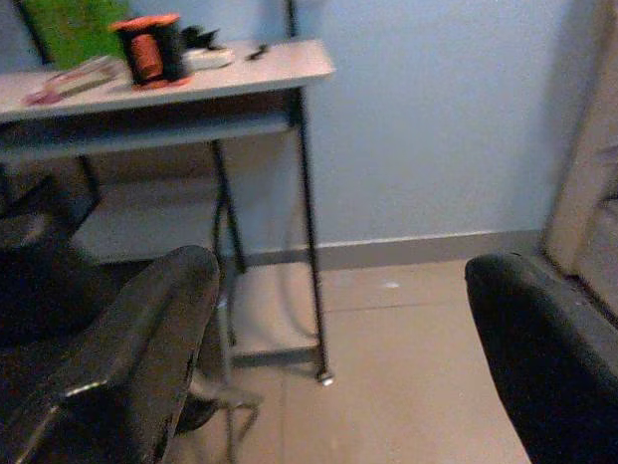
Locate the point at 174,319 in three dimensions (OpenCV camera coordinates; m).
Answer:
(-0.024, 0.016, 0.073)

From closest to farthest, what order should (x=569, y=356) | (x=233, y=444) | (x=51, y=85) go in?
(x=569, y=356) → (x=51, y=85) → (x=233, y=444)

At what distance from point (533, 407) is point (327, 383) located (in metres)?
0.92

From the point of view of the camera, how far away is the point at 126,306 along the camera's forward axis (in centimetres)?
7.0

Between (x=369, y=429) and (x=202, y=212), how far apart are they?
0.59 meters

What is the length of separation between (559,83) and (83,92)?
3.299 ft

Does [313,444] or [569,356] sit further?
[313,444]

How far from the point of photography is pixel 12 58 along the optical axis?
88.1 cm

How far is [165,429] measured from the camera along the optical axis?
0.07m

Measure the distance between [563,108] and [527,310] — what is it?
1.12m

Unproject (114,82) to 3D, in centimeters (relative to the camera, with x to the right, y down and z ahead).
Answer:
(-31.1, -24.0, 64.9)

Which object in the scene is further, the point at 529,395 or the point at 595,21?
the point at 595,21

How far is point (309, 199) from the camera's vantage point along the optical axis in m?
0.73

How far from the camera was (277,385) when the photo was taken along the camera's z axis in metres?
0.94

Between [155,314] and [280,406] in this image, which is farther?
[280,406]

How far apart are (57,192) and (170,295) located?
3.650ft

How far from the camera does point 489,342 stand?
0.09 m

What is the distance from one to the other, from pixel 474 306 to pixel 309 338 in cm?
89.6

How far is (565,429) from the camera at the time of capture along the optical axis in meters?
0.06

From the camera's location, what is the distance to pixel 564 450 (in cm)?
6.5

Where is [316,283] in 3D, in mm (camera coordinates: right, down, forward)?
(17, 106, 835)

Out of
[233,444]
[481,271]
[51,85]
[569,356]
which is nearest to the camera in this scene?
[569,356]

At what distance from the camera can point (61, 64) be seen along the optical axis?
2.545ft
